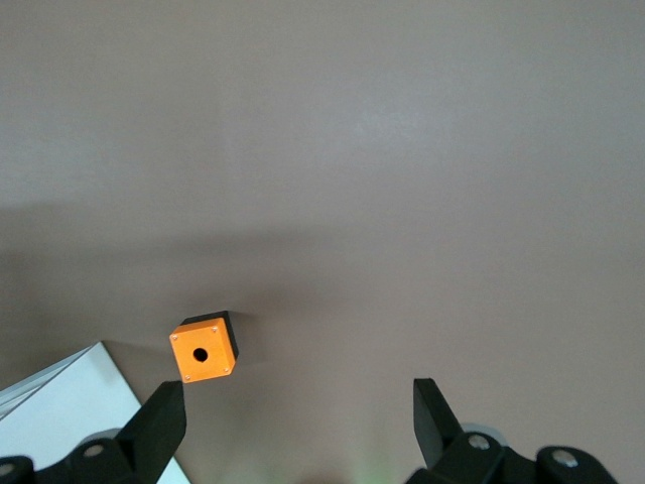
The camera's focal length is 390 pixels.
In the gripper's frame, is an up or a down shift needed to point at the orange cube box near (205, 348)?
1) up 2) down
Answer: 2
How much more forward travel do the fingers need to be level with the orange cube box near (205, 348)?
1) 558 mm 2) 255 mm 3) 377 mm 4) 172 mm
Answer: 3
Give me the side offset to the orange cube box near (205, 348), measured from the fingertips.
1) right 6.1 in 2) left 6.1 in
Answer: 2
